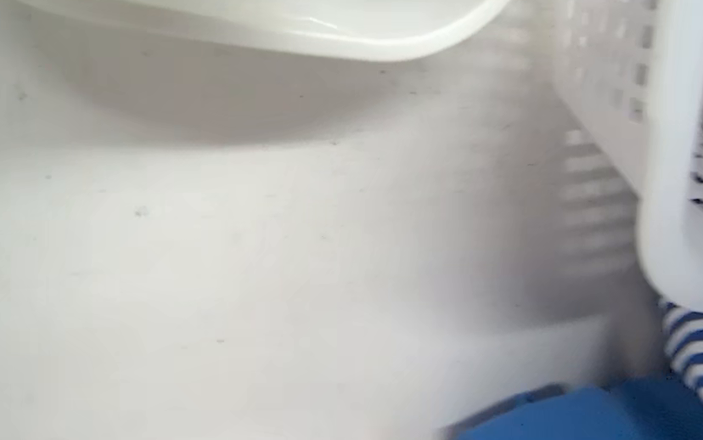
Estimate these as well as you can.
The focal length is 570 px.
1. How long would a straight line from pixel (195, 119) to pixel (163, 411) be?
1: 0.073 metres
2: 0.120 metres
2: 0.120 metres
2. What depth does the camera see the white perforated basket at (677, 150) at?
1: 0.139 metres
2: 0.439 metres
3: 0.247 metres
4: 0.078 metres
1: 0.139 metres
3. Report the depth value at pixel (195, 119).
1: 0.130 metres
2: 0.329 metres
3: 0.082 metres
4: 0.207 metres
4: 0.207 metres
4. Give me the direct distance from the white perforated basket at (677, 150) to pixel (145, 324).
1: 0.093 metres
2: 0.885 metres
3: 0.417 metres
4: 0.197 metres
4: 0.197 metres
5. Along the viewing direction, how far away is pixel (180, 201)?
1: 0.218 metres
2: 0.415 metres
1: 0.218 metres
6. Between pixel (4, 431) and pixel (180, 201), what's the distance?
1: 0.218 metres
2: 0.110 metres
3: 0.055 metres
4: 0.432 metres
2: 0.110 metres
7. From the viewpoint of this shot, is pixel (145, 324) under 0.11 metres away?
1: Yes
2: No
2: No
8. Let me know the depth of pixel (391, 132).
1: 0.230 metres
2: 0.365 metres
1: 0.230 metres
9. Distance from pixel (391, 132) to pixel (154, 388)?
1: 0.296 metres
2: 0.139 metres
2: 0.139 metres
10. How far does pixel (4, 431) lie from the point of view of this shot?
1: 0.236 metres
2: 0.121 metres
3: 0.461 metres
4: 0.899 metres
1: 0.236 metres
